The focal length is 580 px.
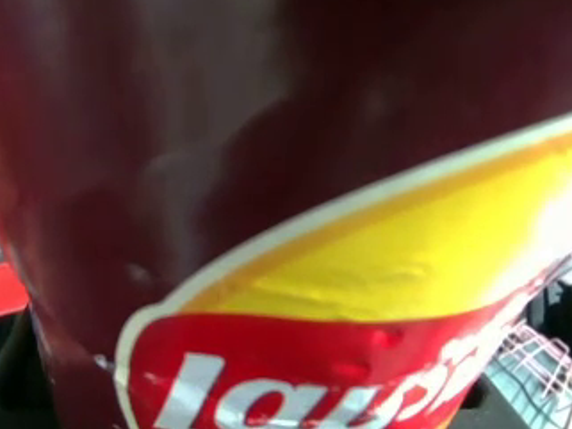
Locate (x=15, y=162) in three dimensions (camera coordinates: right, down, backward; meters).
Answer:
(-0.021, -0.004, -0.043)

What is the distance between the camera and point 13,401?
7.9cm

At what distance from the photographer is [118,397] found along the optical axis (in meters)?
0.06

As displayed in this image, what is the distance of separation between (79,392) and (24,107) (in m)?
0.03

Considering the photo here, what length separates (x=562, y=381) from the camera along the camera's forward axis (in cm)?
187.9

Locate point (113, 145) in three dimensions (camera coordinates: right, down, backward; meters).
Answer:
(-0.012, -0.005, -0.040)

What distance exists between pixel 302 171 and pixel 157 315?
19 millimetres

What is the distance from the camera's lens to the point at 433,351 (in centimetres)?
5.5

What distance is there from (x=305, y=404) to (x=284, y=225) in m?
0.02

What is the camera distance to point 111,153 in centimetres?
4.0

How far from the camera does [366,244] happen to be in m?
0.04

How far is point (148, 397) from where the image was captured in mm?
56

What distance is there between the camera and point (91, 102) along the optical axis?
38 mm

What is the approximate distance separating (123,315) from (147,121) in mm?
20

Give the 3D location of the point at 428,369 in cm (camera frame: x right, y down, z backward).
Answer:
(1.3, 1.4, -5.6)

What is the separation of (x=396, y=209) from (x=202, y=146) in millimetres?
14

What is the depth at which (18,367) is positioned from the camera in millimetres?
83
